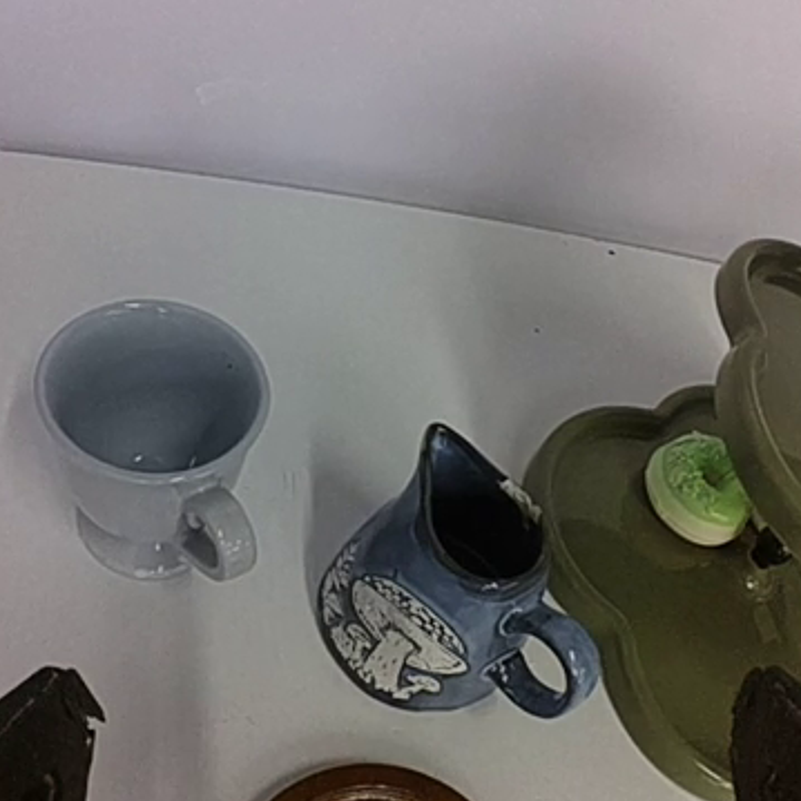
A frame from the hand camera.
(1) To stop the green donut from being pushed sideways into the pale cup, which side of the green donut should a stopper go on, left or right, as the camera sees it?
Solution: left
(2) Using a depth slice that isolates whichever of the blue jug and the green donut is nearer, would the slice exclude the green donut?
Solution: yes
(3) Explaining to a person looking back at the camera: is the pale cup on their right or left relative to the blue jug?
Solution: right
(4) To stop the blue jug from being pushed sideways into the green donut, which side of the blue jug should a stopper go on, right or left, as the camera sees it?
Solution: right
